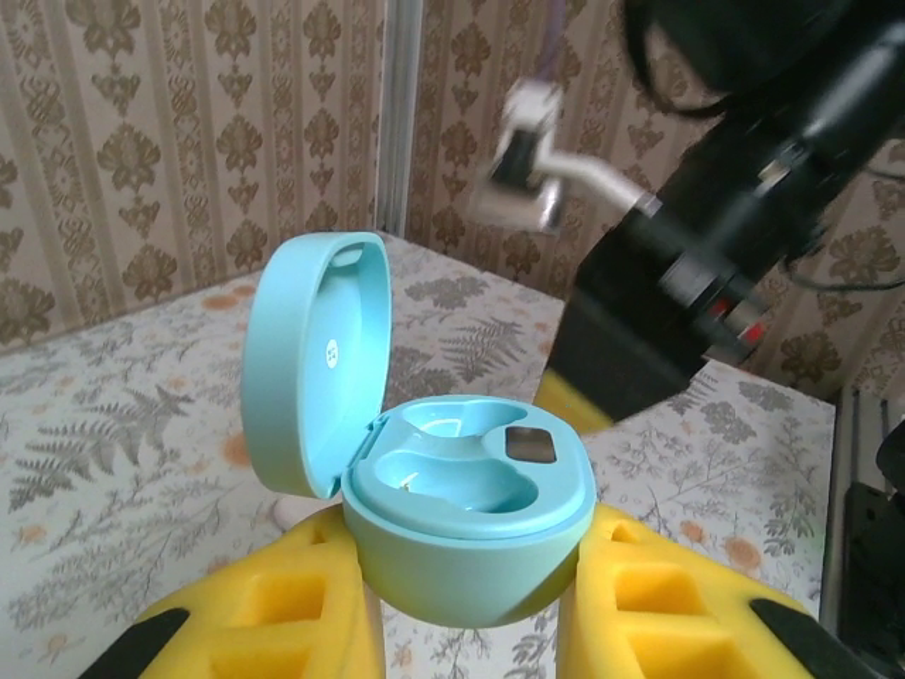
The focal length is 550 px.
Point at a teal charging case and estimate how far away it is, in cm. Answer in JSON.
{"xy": [470, 491], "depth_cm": 8.5}
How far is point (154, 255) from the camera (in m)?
0.663
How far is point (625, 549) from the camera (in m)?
0.073
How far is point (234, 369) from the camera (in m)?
0.558
